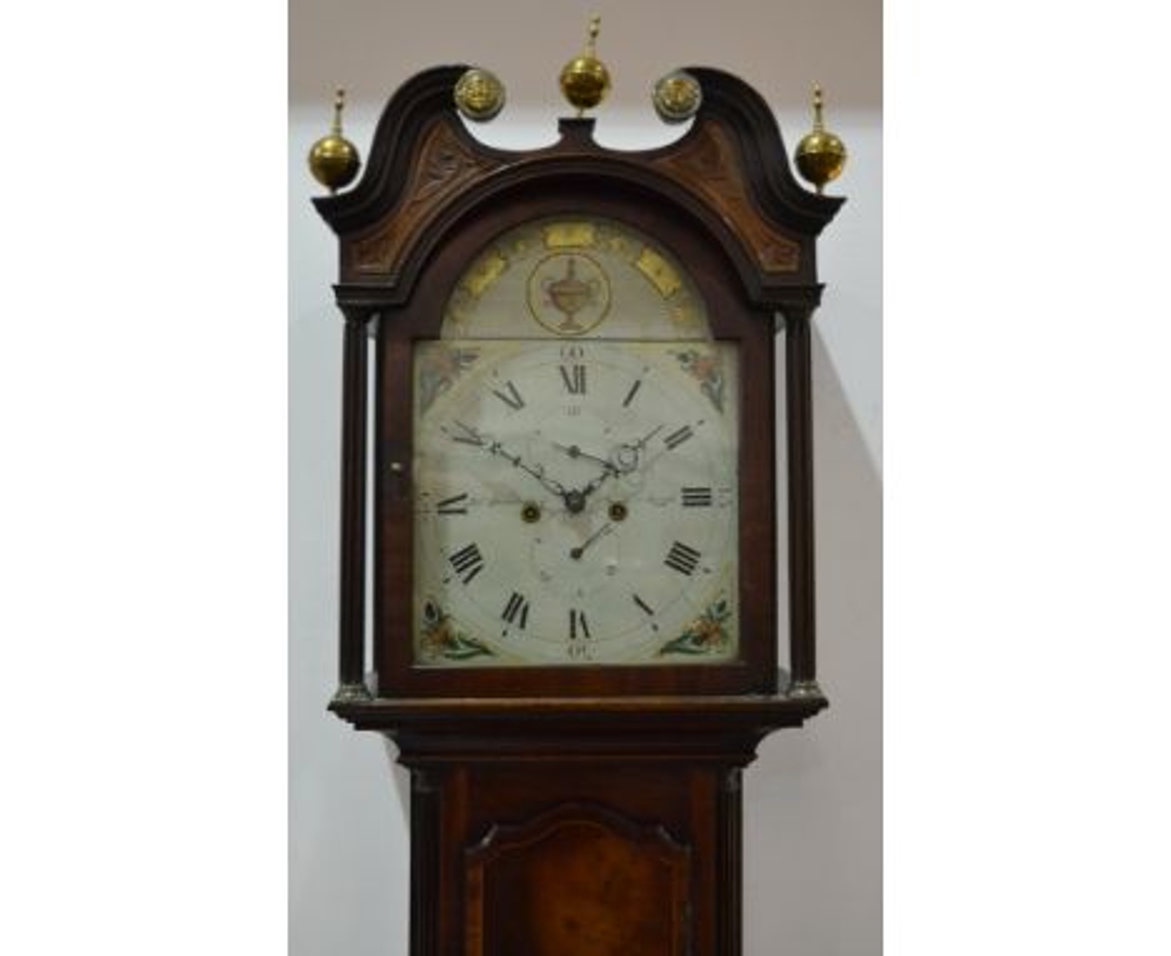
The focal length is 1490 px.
Prompt: Depth of the clock door glass near [574, 459] from the viewer? Roughly is fine.
Response: Roughly 1.6 m.

Prompt: please estimate depth for the minute hand near [511, 459]
Roughly is fine.
Response: Roughly 1.6 m.

Prompt: When you look at this photo, can you tell me which of the two, the brass ball finial near [819, 151] or point [631, 103], is positioned farther away from the camera that took it?
Response: Point [631, 103].

